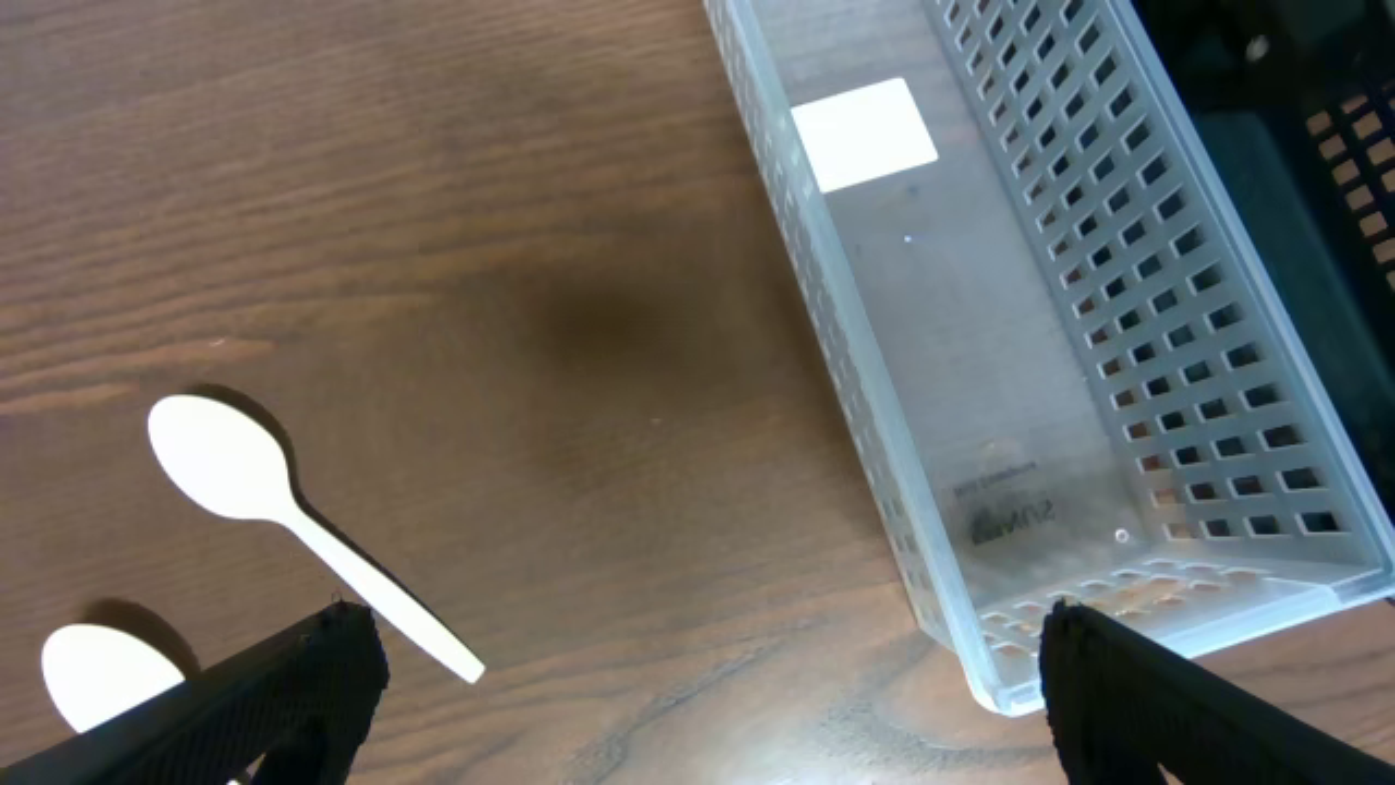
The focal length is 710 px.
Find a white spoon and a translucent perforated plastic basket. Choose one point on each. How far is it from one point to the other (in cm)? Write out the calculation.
White spoon: at (221, 454), depth ≈ 29.0 cm
Translucent perforated plastic basket: at (1112, 465), depth ≈ 28.9 cm
Difference in the image plane ≈ 36.7 cm
Depth difference = 29.0 − 28.9 = 0.1 cm
Total distance = √(difference in the image plane² + depth difference²) = √(36.7² + 0.1²) = 36.7 cm
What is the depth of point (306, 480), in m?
0.29
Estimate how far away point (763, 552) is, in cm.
28.6
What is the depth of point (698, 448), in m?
0.29
